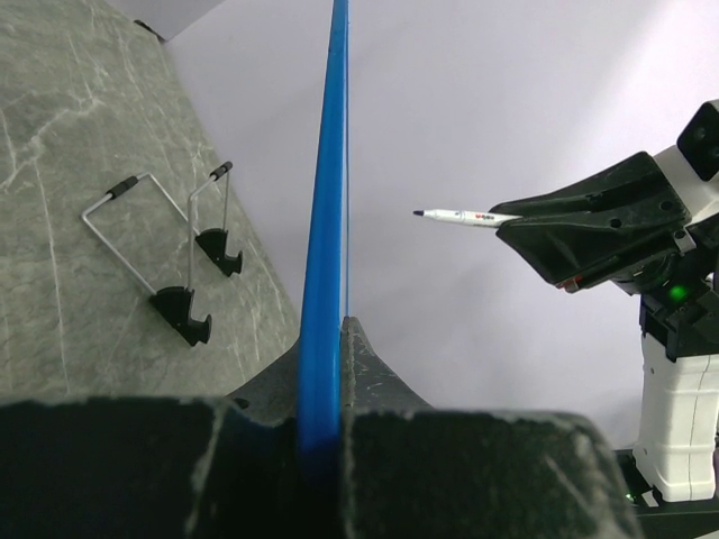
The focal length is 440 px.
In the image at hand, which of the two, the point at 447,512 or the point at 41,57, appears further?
the point at 41,57

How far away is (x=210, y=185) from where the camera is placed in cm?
69.2

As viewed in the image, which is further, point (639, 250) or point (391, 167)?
point (391, 167)

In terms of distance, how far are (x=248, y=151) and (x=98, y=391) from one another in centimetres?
54.4

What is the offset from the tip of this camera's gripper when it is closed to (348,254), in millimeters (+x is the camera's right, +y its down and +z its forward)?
(-10, -50, 635)

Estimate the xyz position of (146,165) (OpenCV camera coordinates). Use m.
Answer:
(-0.268, -0.135, 0.554)

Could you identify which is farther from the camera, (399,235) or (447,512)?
(399,235)

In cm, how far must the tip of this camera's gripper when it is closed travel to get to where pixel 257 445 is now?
10.4

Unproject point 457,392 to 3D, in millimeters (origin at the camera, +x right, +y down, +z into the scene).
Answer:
(178, 214, 783)

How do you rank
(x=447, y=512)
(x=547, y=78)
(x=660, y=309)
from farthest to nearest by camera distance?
(x=547, y=78) > (x=660, y=309) > (x=447, y=512)

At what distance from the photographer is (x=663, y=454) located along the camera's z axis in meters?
0.443

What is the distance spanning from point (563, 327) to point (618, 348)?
0.316ft

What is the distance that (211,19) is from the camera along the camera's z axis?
77.6 centimetres

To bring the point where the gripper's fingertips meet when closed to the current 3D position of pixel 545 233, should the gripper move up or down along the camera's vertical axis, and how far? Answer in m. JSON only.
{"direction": "up", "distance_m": 0.045}

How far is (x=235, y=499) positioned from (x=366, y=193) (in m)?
0.741

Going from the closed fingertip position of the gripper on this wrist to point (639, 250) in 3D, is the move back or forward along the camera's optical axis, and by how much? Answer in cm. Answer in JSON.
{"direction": "forward", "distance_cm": 16.5}

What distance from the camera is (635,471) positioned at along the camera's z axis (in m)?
0.489

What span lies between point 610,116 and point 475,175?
0.739 ft

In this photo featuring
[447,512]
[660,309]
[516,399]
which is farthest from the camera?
[516,399]

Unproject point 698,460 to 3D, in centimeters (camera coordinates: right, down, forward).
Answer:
(34.2, 19.0, 43.7)

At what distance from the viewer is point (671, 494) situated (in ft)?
1.459

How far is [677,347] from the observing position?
392 mm

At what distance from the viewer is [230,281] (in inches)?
24.32

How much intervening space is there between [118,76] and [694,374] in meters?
0.755

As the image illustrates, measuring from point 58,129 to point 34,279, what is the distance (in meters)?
0.185

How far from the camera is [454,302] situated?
2.507 feet

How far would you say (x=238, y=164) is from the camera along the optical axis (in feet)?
2.611
